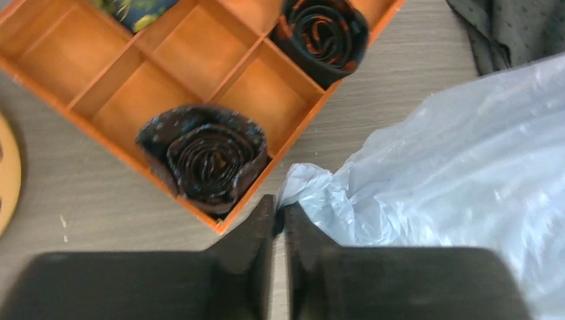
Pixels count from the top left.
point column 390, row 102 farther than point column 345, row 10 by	7.3 cm
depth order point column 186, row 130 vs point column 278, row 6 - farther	point column 278, row 6
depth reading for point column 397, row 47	39.1 cm
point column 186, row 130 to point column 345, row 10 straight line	19.7 cm
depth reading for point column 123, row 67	29.5 cm
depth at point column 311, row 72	30.7 cm
